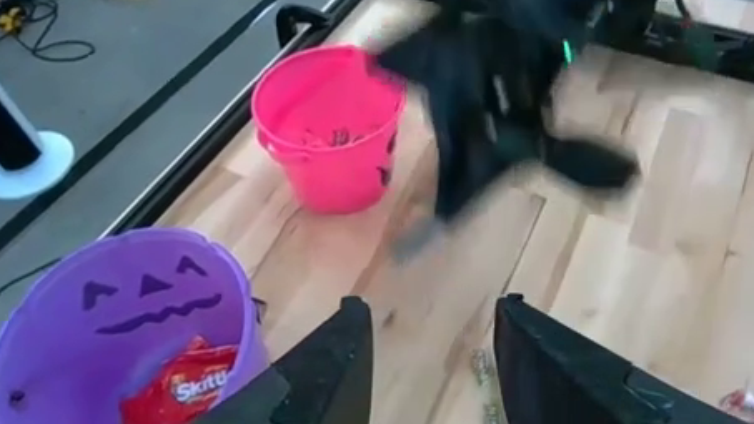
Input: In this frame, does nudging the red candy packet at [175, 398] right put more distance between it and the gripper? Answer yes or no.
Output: No.
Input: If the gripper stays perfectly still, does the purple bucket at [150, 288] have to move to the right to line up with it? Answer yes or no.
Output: Yes.
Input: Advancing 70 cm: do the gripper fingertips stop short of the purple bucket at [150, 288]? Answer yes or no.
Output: No.
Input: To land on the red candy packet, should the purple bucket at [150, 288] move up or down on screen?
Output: Down.
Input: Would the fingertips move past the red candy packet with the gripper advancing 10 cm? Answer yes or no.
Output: No.
